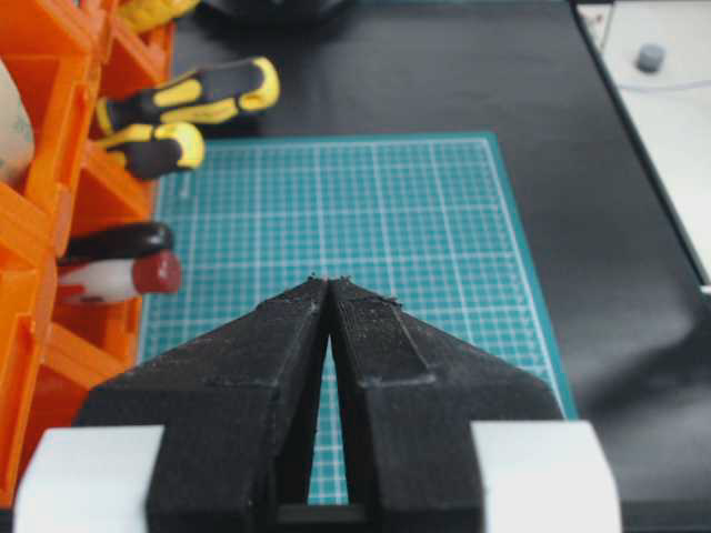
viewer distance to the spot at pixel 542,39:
0.715 m
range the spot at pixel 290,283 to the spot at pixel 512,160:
0.229 m
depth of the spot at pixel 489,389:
0.076 m
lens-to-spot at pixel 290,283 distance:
0.518 m
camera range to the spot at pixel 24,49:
0.270 m
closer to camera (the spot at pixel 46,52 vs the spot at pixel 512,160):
The spot at pixel 46,52
